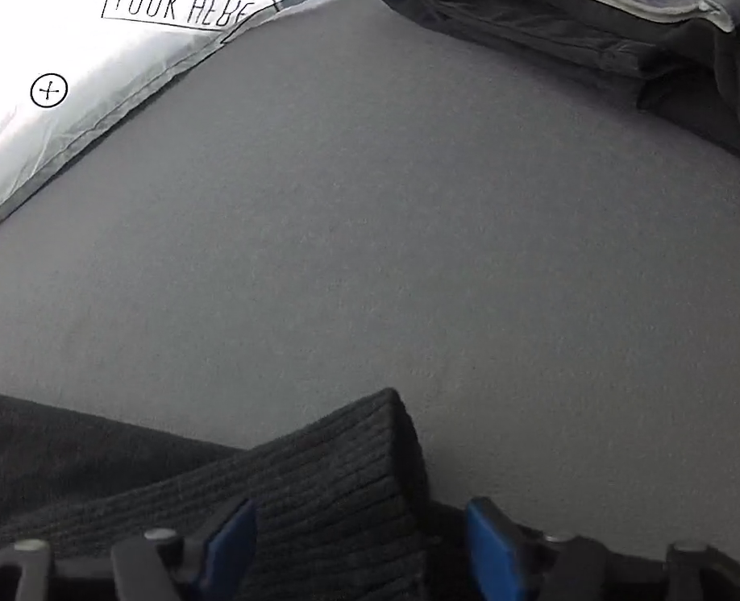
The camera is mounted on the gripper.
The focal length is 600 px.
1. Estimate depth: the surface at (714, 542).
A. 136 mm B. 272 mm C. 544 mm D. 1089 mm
A
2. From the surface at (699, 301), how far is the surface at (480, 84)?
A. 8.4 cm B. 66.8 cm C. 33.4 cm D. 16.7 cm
D
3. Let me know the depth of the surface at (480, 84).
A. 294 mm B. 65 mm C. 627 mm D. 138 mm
A
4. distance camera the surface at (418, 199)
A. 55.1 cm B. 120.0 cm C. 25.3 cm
C
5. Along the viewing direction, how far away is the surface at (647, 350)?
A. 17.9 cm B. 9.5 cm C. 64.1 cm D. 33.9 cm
A
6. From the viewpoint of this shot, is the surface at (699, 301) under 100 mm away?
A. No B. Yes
A
